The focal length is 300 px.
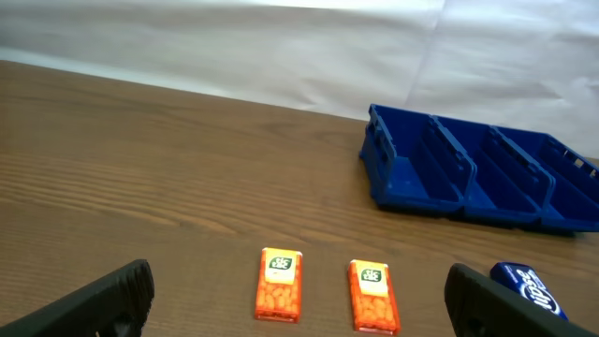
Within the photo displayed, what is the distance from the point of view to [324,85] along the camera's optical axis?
56.1 cm

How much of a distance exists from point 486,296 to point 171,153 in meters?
0.402

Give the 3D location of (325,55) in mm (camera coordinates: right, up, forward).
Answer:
(57, 199, 530)

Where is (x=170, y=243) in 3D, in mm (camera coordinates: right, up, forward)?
(-117, -72, 291)

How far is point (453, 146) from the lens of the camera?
1.242 ft

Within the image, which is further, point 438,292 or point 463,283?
point 438,292

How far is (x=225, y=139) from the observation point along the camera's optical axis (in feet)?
1.518

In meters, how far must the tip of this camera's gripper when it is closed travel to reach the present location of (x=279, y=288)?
0.172

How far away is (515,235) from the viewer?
0.384 meters

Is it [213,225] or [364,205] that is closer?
[213,225]

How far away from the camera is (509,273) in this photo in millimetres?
290

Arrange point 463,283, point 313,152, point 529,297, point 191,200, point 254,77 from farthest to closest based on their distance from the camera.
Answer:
point 254,77 > point 313,152 > point 191,200 > point 529,297 > point 463,283

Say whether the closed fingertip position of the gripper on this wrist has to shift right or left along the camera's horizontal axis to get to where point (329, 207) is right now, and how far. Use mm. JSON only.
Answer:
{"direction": "right", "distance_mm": 45}

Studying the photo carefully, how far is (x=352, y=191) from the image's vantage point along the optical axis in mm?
406

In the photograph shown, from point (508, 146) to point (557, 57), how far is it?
246mm

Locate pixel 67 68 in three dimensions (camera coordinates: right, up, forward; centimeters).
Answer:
(-42.9, 19.2, 57.3)

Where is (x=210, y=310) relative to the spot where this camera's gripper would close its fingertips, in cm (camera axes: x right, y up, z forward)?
(-6.7, -7.8, 14.7)

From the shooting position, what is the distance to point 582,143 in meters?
0.610

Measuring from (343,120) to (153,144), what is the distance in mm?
345

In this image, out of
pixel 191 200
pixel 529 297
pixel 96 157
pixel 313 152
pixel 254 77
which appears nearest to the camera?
pixel 529 297

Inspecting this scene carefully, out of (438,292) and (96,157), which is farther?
(96,157)

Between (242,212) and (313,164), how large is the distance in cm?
14.6

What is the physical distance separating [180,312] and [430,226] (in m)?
0.295

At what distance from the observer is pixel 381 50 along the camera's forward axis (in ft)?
1.705

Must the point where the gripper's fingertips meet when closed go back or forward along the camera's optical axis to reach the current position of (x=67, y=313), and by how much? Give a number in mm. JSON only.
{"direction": "back", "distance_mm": 29}

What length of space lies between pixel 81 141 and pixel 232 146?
199 mm

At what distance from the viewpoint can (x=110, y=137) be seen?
1.384ft
